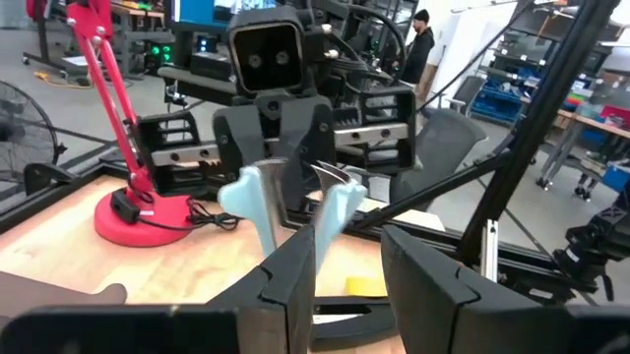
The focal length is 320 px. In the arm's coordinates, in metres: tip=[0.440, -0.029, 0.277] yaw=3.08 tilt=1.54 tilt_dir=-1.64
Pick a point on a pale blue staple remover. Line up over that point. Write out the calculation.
Pale blue staple remover: pixel (255, 201)
Where the gripper would land: below the picture
Gap right in the picture ≈ -0.036 m
Gap up in the picture ≈ 0.029 m
Picture right, in the arm's axes = (cos(yaw), sin(yaw)) = (cos(3.08), sin(3.08)) = (-0.998, 0.062)
Picture up, in the arm's axes = (-sin(yaw), cos(yaw)) = (-0.062, -0.998)
Move = gap right × picture right + gap up × picture up = -0.036 × (-0.998, 0.062) + 0.029 × (-0.062, -0.998) = (0.034, -0.031) m
Goal = tip + move = (0.440, -0.029) + (0.034, -0.031) = (0.474, -0.060) m
Length of the move = √(0.034² + (-0.031)²) = 0.046 m
Lined up before the move (within 0.02 m)? 0.046 ≥ 0.02, so no
